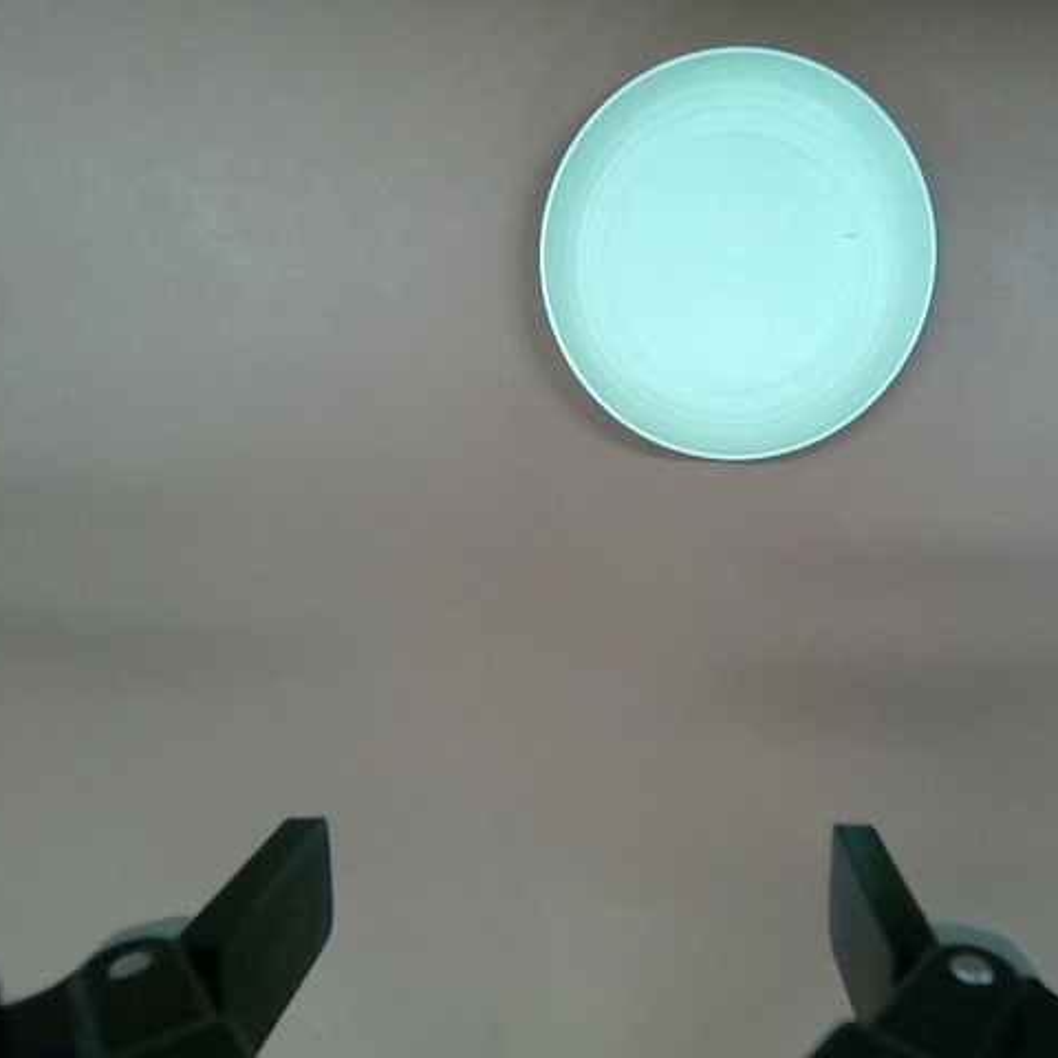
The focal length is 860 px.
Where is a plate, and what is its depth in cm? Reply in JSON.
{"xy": [739, 243], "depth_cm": 50.1}
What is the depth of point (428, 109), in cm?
48.8
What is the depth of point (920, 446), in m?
0.53
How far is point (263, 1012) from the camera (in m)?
0.12
